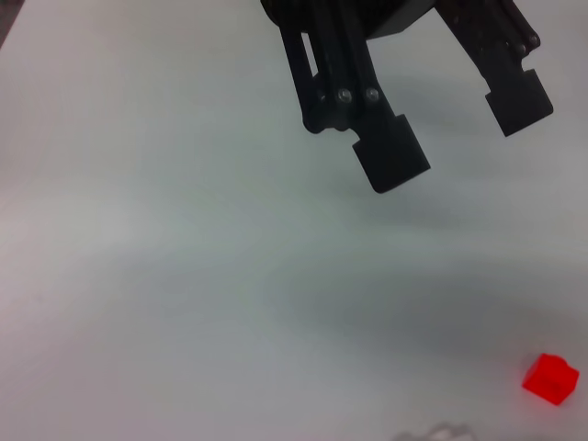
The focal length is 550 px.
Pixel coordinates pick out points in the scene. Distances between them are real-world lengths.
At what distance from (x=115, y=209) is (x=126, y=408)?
0.099 m

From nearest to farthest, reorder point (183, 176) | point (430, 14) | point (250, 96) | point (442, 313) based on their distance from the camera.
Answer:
1. point (442, 313)
2. point (183, 176)
3. point (250, 96)
4. point (430, 14)

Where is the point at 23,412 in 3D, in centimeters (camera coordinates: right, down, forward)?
(-10.0, 6.8, 20.3)

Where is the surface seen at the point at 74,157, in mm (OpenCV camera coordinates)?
(-115, -34, 287)

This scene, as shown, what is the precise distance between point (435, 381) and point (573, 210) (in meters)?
0.127

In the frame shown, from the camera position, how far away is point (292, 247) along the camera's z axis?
259mm

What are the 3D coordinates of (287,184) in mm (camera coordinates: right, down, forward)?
(-6, -20, 285)

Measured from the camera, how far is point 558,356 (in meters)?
0.232

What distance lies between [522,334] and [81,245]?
0.196 m

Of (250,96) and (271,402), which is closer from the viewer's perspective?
(271,402)

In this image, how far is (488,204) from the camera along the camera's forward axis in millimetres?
285

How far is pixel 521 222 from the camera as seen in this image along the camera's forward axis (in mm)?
278

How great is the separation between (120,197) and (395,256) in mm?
135

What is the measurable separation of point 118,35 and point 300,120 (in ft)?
0.454

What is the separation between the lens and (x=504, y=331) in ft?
0.781

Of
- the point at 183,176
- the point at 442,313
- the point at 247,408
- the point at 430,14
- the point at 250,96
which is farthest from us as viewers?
the point at 430,14

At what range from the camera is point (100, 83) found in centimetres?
32.7

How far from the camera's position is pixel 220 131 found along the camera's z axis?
0.307 meters

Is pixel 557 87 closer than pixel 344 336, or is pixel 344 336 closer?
pixel 344 336

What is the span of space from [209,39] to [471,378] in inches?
10.31

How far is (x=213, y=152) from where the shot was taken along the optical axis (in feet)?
0.970

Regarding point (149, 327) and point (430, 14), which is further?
point (430, 14)

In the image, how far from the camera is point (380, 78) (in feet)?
1.139
